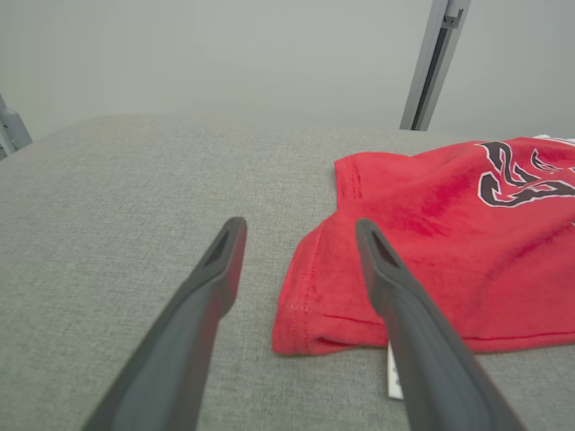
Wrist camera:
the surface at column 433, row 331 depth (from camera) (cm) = 6
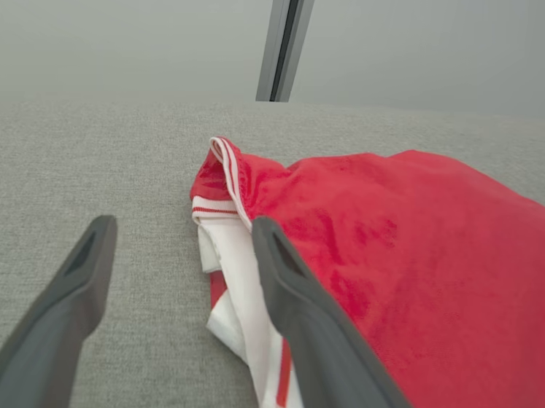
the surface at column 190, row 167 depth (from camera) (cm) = 25
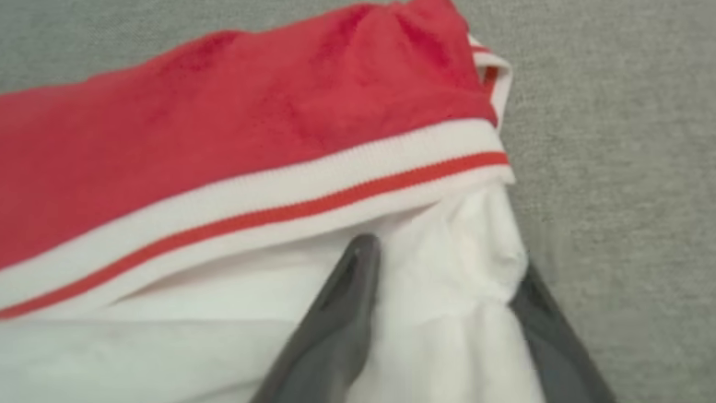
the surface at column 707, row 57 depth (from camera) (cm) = 11
